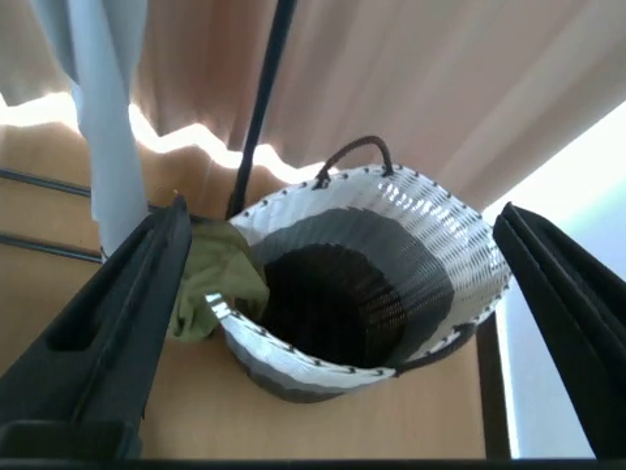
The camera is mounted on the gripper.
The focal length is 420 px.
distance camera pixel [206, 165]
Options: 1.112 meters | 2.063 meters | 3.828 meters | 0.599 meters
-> 1.112 meters
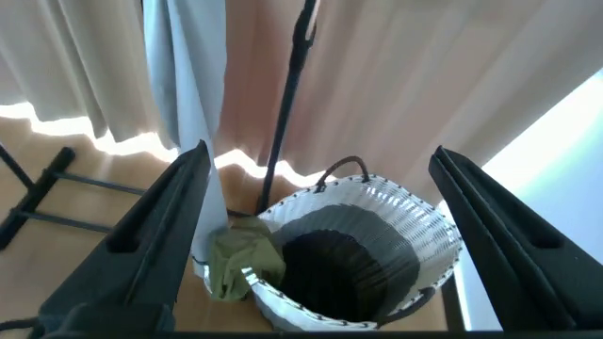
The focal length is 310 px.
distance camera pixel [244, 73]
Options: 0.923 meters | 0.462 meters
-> 0.923 meters
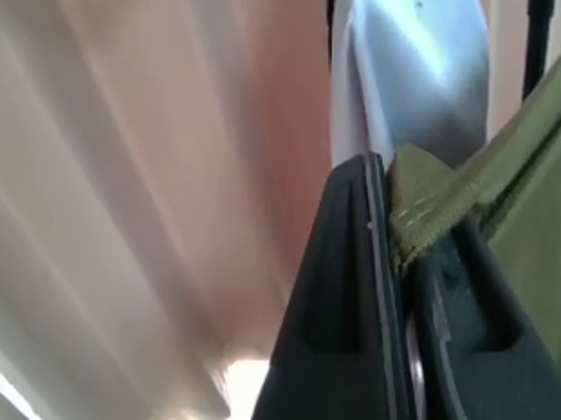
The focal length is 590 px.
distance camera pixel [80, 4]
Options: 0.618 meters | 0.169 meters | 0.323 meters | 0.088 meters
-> 0.618 meters
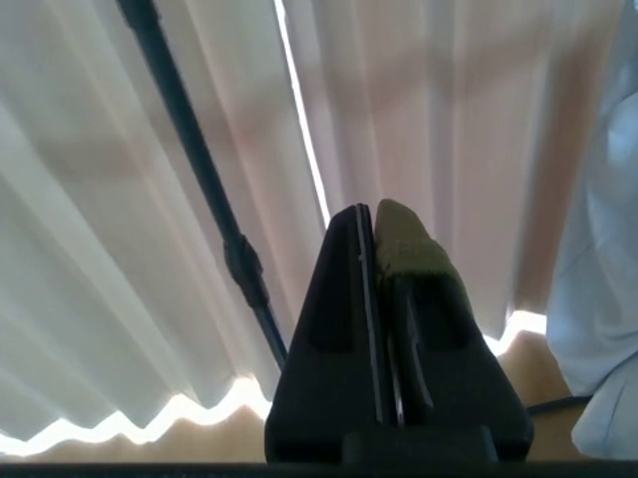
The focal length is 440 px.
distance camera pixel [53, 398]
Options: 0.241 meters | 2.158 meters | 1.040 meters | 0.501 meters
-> 1.040 meters
